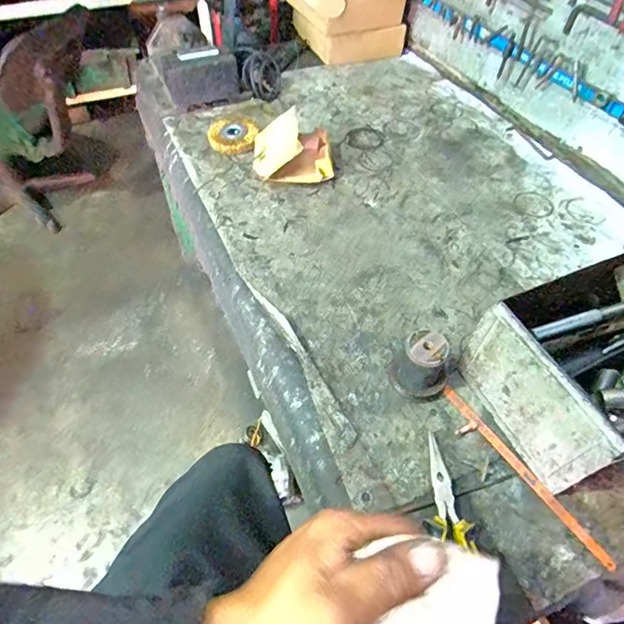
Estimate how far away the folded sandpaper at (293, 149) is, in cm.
84.3
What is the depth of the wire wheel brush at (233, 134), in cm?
91.1
